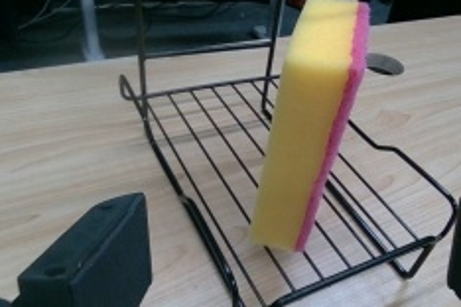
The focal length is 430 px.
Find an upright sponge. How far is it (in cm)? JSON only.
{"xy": [310, 117], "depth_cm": 16.9}
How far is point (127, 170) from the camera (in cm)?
30.6
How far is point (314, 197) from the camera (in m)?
0.198
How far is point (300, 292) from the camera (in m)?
0.199
